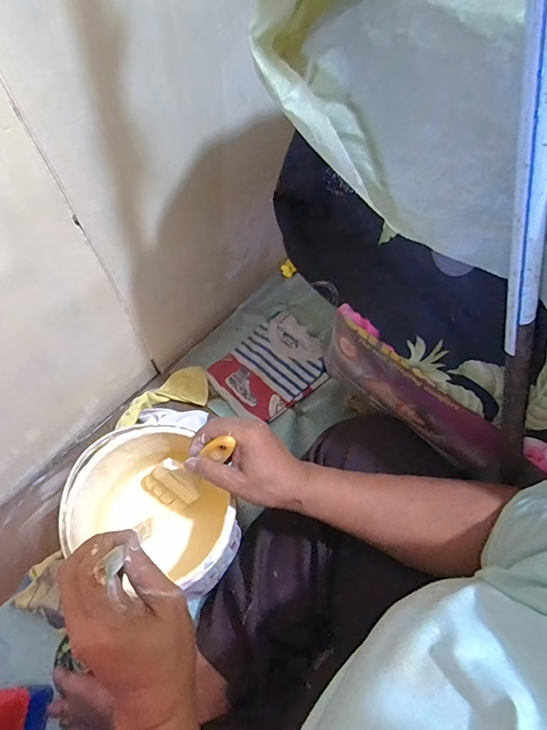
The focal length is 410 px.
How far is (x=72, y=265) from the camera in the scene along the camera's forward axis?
1.603 feet

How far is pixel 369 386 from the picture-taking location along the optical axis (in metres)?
0.533

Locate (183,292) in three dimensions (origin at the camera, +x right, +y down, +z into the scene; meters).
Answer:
(-0.152, -0.122, 0.684)

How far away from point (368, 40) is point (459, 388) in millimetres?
291

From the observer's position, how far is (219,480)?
402mm

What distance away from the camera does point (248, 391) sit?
711mm

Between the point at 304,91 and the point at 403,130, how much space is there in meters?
0.077

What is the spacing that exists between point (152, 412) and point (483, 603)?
1.775 feet

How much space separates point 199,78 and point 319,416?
1.655 feet

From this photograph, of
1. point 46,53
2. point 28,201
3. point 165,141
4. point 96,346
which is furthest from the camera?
point 96,346

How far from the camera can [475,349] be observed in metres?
0.368

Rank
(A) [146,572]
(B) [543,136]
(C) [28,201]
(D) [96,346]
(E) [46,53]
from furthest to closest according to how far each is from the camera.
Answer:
(D) [96,346] > (C) [28,201] > (E) [46,53] > (A) [146,572] > (B) [543,136]

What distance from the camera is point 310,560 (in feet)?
1.530

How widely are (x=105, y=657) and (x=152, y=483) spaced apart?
0.915ft

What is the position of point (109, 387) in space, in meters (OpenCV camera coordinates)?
(-0.270, 0.037, 0.671)

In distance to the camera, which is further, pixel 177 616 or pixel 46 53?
pixel 46 53

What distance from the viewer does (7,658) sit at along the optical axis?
1.728 feet

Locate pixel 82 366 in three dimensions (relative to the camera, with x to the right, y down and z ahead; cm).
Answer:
(-27.9, 0.1, 59.4)

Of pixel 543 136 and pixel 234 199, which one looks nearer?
pixel 543 136

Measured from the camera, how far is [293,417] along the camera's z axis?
694 millimetres

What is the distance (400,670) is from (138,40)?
574 millimetres

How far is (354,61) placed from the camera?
292 millimetres
